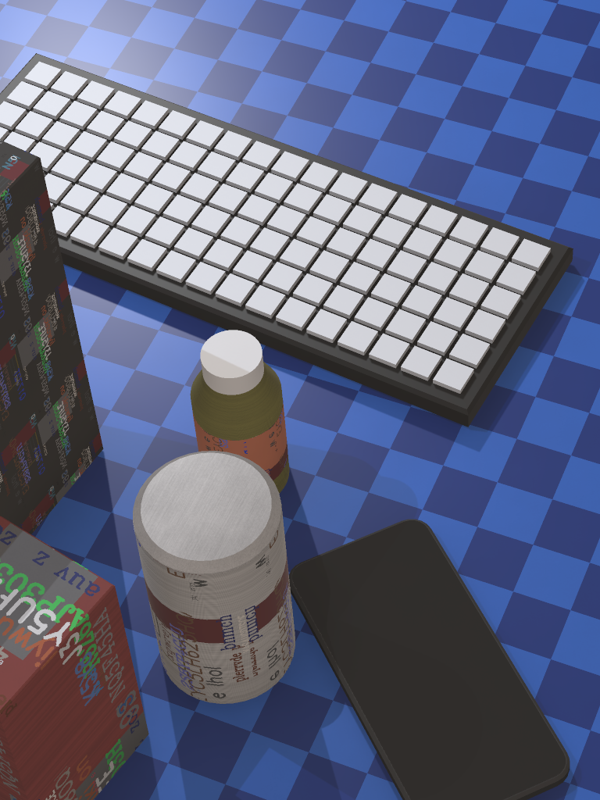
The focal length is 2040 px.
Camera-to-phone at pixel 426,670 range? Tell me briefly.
Depth: 97.3cm.
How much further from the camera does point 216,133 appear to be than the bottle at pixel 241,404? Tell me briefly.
About 20.2cm further away.
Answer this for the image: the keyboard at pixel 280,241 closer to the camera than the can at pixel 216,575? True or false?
False.
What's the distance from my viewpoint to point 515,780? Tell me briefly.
93.5cm, roughly.
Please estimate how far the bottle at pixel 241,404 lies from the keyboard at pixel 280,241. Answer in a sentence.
The distance is about 17.4cm.
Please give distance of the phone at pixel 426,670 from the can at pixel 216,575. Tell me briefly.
~14.2cm
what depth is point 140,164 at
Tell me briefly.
Depth: 117.6cm.
